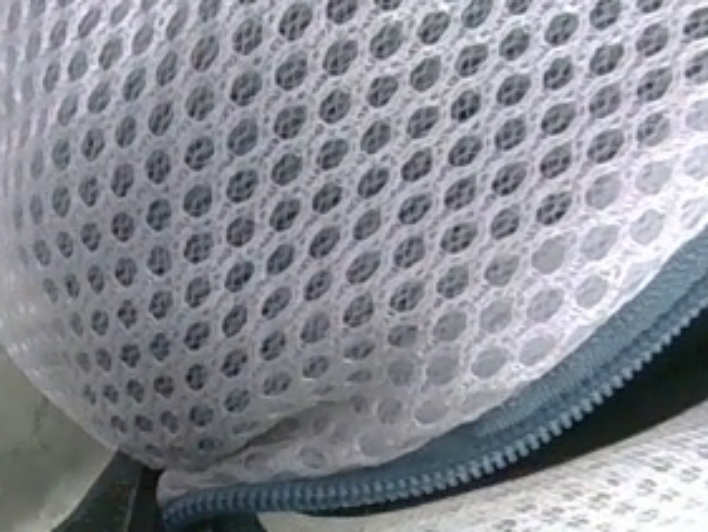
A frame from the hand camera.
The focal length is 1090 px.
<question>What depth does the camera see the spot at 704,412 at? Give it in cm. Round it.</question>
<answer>15cm</answer>
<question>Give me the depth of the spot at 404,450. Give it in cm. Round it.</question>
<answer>10cm</answer>
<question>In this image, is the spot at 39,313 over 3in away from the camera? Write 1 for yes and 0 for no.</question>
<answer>1</answer>
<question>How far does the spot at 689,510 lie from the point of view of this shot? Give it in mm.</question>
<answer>148mm</answer>
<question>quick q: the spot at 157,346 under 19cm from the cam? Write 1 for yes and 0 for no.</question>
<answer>1</answer>
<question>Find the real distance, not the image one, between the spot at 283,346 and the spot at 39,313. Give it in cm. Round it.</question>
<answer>3cm</answer>
